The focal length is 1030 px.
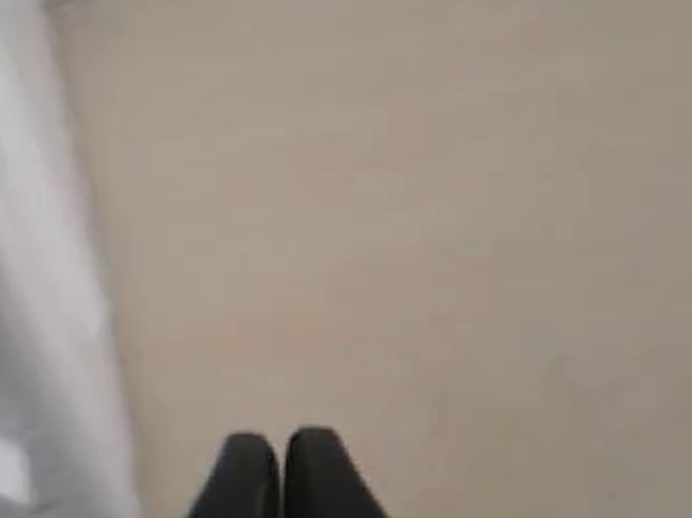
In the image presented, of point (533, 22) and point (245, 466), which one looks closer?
point (245, 466)

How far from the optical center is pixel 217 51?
0.571 m

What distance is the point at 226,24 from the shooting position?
0.585 meters

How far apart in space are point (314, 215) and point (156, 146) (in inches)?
3.69

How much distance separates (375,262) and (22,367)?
0.809 ft

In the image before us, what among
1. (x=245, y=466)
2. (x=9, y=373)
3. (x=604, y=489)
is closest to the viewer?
(x=245, y=466)

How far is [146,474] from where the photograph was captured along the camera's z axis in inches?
16.62

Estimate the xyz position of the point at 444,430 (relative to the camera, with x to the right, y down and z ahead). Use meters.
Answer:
(0.041, 0.071, 0.437)

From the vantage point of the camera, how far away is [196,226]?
1.635 feet

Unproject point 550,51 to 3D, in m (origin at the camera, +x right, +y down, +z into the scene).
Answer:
(0.112, -0.114, 0.577)

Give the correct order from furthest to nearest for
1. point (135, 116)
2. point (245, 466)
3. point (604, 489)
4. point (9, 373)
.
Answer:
point (135, 116)
point (604, 489)
point (9, 373)
point (245, 466)

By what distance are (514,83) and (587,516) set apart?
0.243 m

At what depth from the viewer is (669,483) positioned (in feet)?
1.398

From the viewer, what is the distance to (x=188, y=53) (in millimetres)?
569

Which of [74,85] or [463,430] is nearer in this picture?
[463,430]

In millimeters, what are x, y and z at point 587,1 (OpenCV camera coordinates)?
(138, -148, 604)

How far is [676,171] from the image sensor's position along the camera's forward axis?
527mm

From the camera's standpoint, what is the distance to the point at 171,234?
49.5cm

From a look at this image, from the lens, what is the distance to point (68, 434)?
30.0 cm

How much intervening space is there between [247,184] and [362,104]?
0.266ft

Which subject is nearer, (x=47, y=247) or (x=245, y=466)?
(x=245, y=466)

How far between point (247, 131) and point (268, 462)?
1.445ft

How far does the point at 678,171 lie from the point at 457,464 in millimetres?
200
